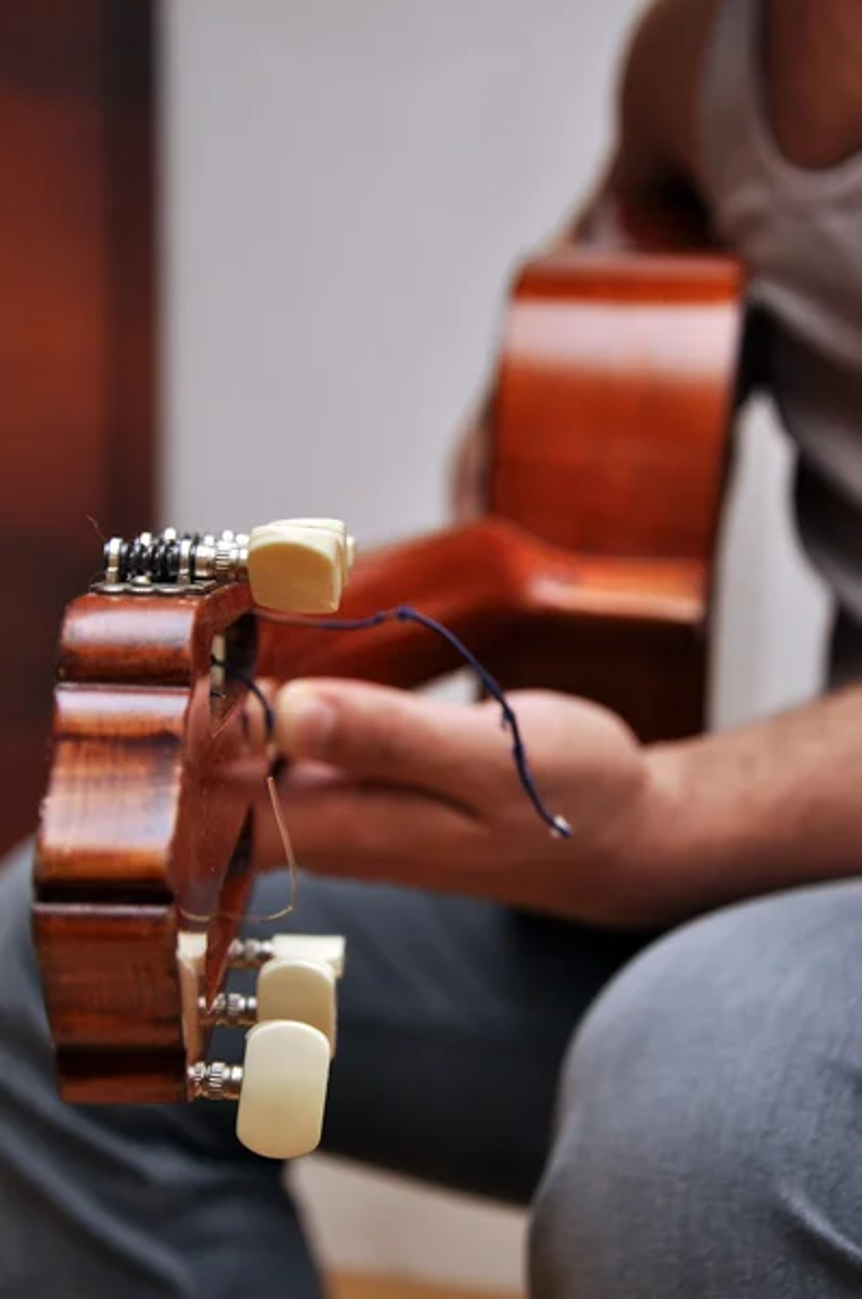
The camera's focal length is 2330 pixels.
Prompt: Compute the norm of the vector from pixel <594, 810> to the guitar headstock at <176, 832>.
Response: Around 16.3 cm.

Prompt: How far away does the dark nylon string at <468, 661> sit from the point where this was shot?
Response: Around 38.5 cm.

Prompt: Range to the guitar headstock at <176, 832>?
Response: Around 29.5 cm.

